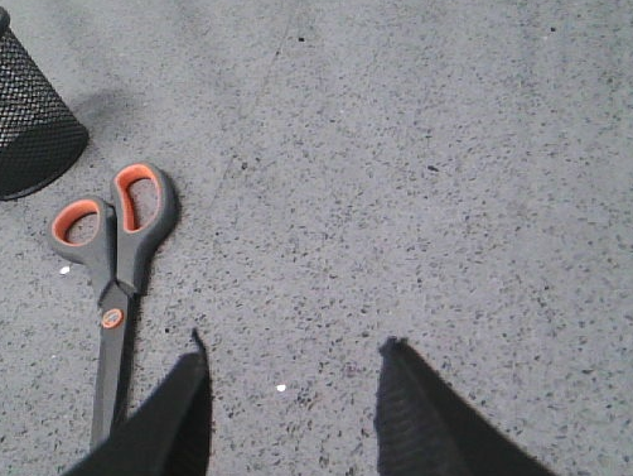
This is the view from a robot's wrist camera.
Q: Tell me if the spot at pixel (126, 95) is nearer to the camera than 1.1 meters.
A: Yes
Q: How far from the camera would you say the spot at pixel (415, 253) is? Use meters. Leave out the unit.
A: 0.281
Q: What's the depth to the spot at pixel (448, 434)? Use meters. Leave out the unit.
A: 0.083
